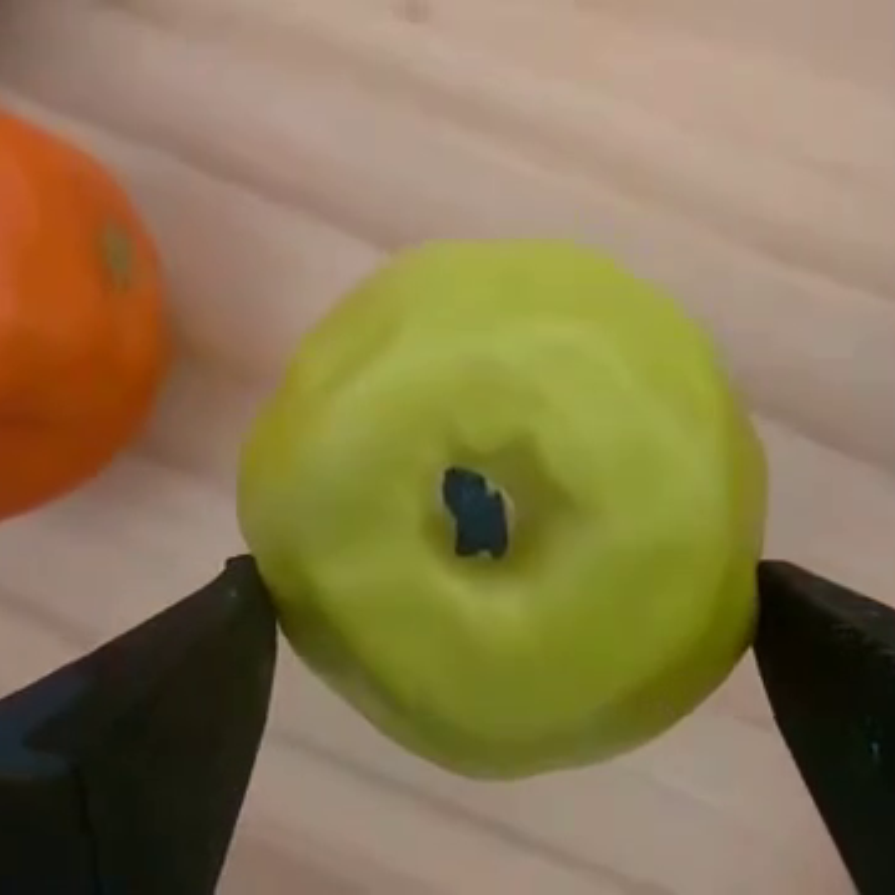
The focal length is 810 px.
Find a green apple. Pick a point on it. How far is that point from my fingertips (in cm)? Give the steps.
Where the fingertips would meet: at (525, 590), depth: about 10.9 cm
Green apple: at (500, 503), depth: about 8.9 cm
Forward = object depth - fingertip depth = 8.9 - 10.9 = -2.0 cm
Right of the fingertips: about -0.5 cm
Down from the fingertips: about -1.3 cm
Total distance = sqrt(forward^2 + right^2 + down^2) = sqrt((-2.0)^2 + (-0.5)^2 + (-1.3)^2) = 2.4 cm
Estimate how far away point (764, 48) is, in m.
0.142
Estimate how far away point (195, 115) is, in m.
0.154
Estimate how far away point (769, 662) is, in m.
0.102
